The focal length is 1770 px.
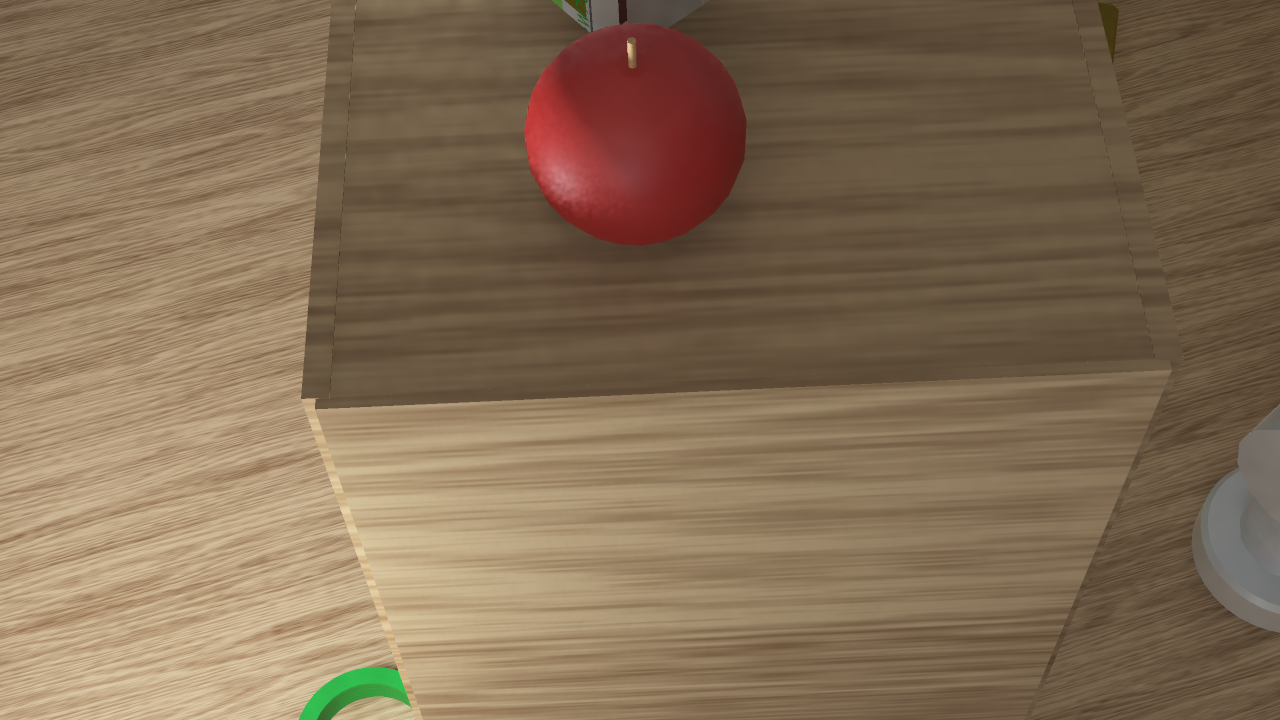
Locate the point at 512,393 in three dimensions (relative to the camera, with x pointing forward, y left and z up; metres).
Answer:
(0.519, 0.037, -0.010)

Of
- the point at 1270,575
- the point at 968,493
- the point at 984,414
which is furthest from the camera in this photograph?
the point at 1270,575

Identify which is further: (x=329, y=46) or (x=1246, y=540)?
(x=1246, y=540)

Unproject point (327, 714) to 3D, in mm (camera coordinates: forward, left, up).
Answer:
(1221, 216, -244)

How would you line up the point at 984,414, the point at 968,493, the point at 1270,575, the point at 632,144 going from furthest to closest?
the point at 1270,575 > the point at 968,493 > the point at 984,414 > the point at 632,144

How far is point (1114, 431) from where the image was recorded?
0.547 metres

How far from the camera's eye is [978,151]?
22.20 inches

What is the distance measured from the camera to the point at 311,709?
47.64 inches

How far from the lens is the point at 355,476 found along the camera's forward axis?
1.813 ft

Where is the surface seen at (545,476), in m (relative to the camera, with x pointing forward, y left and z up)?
(0.557, 0.030, -0.037)

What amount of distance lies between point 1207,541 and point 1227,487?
4.7 cm

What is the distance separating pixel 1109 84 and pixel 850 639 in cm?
23.0

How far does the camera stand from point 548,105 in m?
0.511

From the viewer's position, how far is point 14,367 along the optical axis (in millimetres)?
1397

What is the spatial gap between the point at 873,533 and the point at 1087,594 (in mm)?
719

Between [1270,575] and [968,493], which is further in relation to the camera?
[1270,575]

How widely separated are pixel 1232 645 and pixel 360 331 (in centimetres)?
89.4

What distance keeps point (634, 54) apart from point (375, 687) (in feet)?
2.658

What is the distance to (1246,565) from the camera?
1.238m

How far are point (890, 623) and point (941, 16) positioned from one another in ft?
0.736

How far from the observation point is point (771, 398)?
1.715ft

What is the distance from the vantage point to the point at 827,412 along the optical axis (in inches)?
20.90
